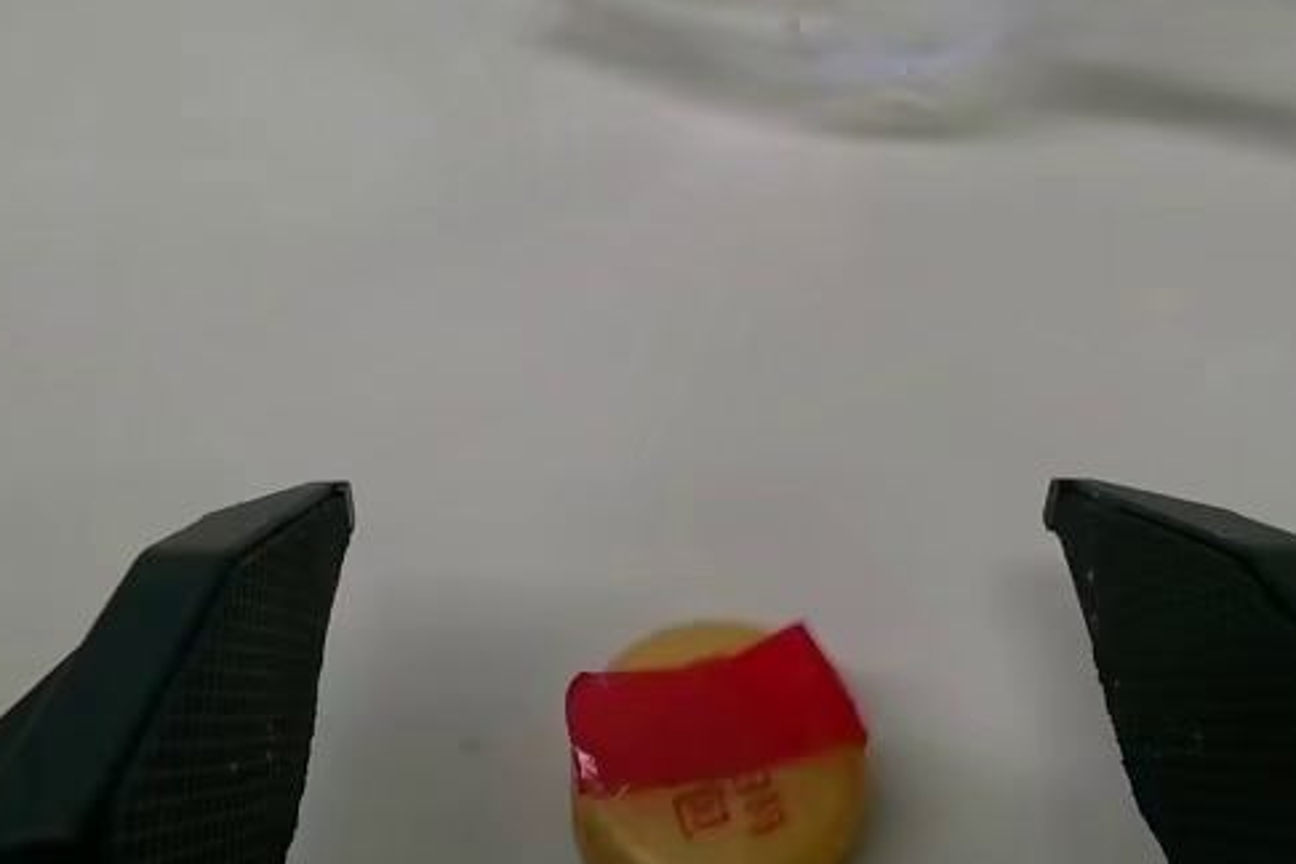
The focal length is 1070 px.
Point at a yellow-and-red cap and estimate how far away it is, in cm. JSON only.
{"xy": [721, 825], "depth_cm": 10.6}
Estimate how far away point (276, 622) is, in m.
0.081
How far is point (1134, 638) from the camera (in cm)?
8.9
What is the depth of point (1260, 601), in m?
0.072
